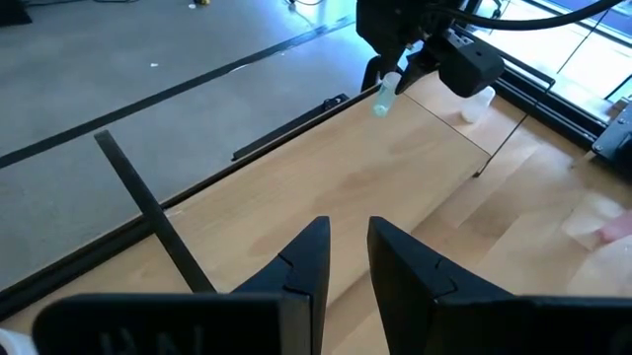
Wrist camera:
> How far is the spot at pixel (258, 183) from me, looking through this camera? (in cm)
39.8 centimeters
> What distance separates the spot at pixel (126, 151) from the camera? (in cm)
155.0 centimeters
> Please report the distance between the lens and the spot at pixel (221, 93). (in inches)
73.4 inches
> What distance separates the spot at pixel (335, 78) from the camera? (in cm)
202.6 centimeters
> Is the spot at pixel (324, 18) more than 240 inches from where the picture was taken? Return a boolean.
false
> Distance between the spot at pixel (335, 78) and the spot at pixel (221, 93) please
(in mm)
705 millimeters
